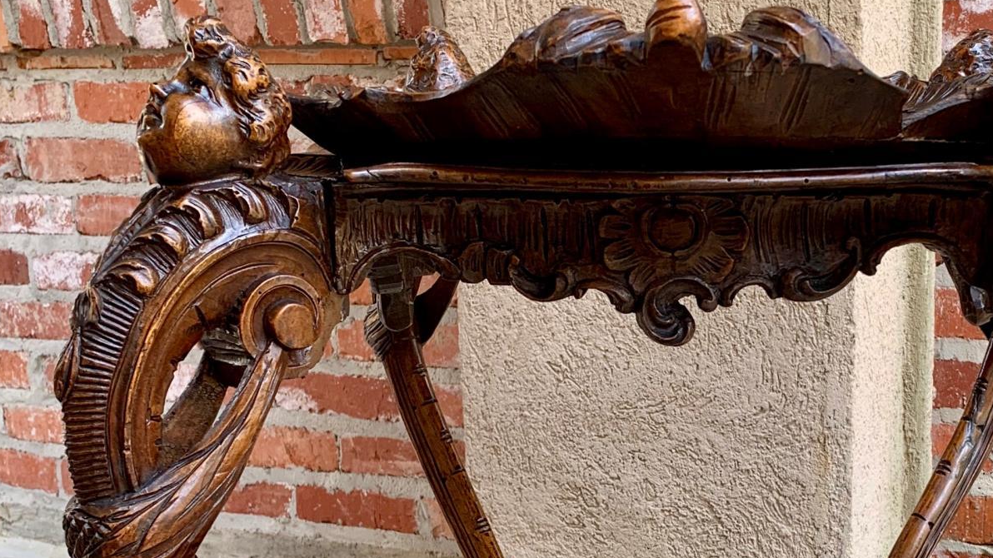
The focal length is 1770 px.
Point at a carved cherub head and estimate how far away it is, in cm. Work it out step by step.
Position in the image: (213, 112)
Edge pixels: (182, 181), (244, 46)
Span in pixels = √((244 - 182)² + (181 - 46)²) = 149 px
Real span ≈ 8.3 cm
Distance = focal length × real span / span in pixels = 1770 × 8.3 / 149 = 98.6 cm
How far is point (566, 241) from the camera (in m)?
1.053
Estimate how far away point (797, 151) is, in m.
1.019
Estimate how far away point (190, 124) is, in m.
0.977
